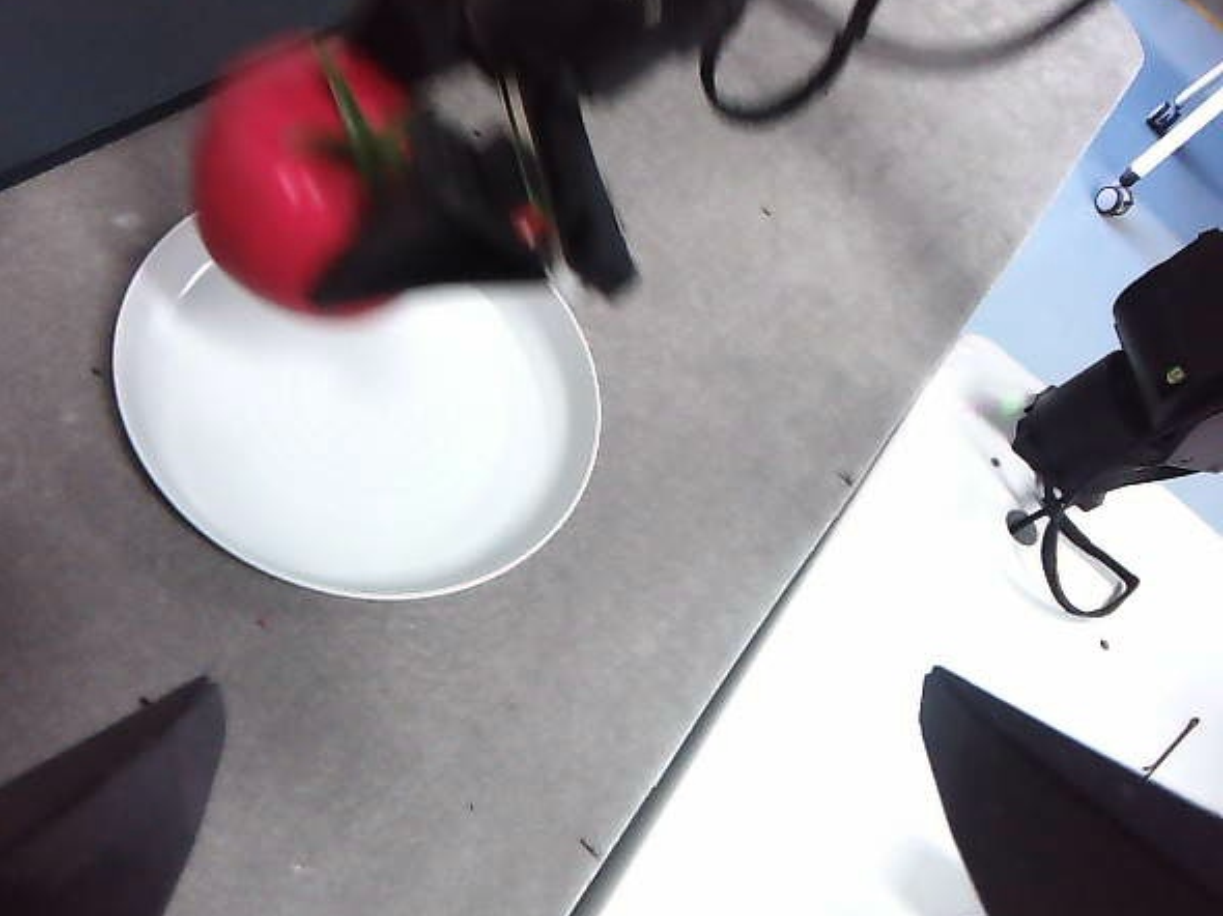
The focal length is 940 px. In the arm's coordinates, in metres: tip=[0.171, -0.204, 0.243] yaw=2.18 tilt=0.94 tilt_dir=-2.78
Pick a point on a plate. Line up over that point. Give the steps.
Plate: pixel (357, 438)
Going straight down, the gripper lands at: (356, 904)
Error right in the picture: about -0.021 m
Error up in the picture: about 0.164 m
Picture right, in the arm's axes = (cos(yaw), sin(yaw)) = (cos(2.18), sin(2.18)) = (-0.572, 0.820)
Picture up, in the arm's axes = (-sin(yaw), cos(yaw)) = (-0.820, -0.572)
Move = error right * picture right + error up * picture up = -0.021 * (-0.572, 0.820) + 0.164 * (-0.820, -0.572) = (-0.122, -0.111) m
New position = tip + move = (0.171, -0.204) + (-0.122, -0.111) = (0.049, -0.315) m
Length of the move = sqrt((-0.122)^2 + (-0.111)^2) = 0.165 m
Lined up to begin with (within 0.02 m)? 0.165 >= 0.02, so no
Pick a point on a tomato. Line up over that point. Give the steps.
Tomato: pixel (280, 170)
Going straight down, the gripper lands at: (356, 904)
Error right in the picture: about -0.058 m
Error up in the picture: about 0.166 m
Picture right, in the arm's axes = (cos(yaw), sin(yaw)) = (cos(2.18), sin(2.18)) = (-0.572, 0.820)
Picture up, in the arm's axes = (-sin(yaw), cos(yaw)) = (-0.820, -0.572)
Move = error right * picture right + error up * picture up = -0.058 * (-0.572, 0.820) + 0.166 * (-0.820, -0.572) = (-0.103, -0.143) m
New position = tip + move = (0.171, -0.204) + (-0.103, -0.143) = (0.068, -0.347) m
Length of the move = sqrt((-0.103)^2 + (-0.143)^2) = 0.176 m
Lined up to begin with (within 0.02 m)? 0.176 >= 0.02, so no
